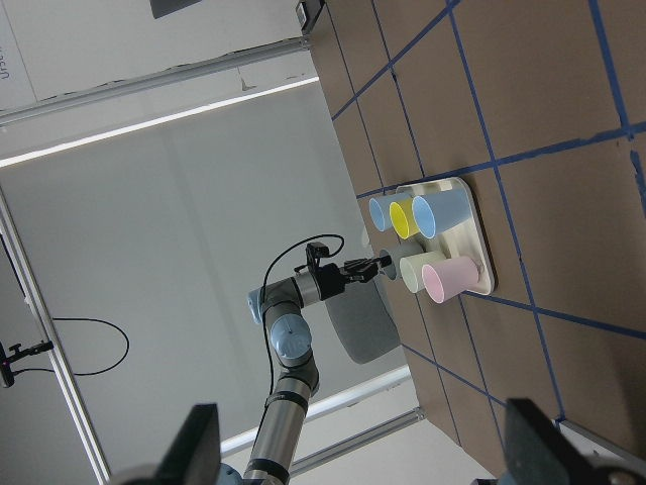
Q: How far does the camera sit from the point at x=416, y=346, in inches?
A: That's 52.4 in.
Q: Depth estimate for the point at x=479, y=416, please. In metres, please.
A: Somewhere near 1.077 m.
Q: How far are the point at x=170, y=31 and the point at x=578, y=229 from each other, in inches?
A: Looks like 95.1 in.
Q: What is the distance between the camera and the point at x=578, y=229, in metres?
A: Looks like 0.596 m.
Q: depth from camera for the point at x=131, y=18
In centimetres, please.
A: The camera is 239.7 cm from the point at x=131, y=18.
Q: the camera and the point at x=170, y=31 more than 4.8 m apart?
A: no
